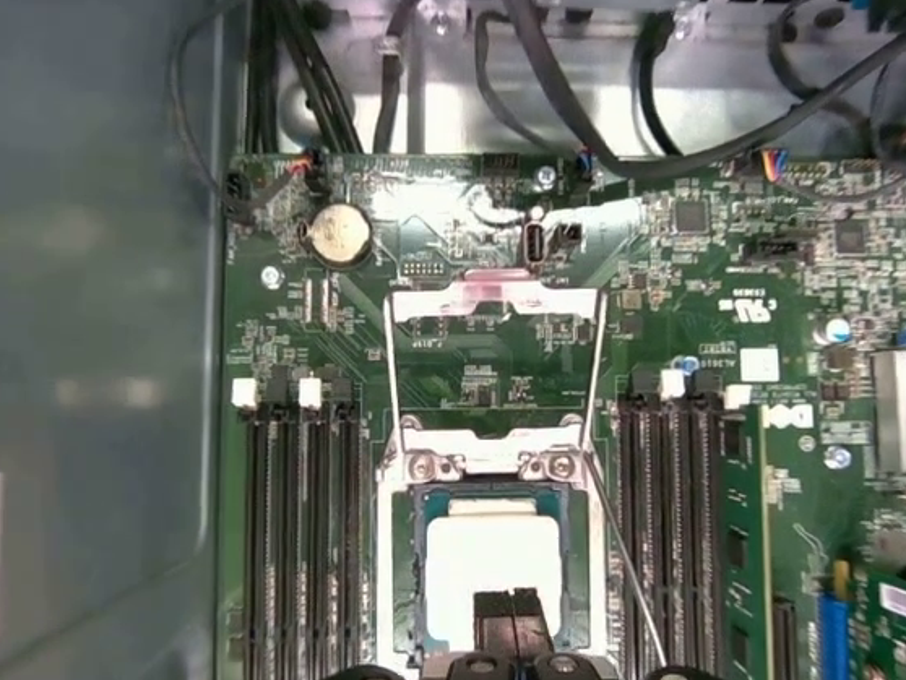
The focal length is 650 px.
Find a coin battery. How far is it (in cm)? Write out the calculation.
Pixel: (340, 236)
Edge pixels: (320, 210), (358, 265)
Size in pixels = √((358 - 320)² + (265 - 210)²) = 67 px
Physical size ≈ 2.3 cm
Depth = focal length × physical size / size in pixels = 650 × 2.3 / 67 = 22.3 cm
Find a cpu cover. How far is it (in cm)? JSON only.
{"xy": [491, 299], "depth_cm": 22.2}
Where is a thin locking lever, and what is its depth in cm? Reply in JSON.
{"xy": [630, 562], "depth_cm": 21.4}
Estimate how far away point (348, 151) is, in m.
0.236
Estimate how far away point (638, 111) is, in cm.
24.4
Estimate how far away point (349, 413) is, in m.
0.210
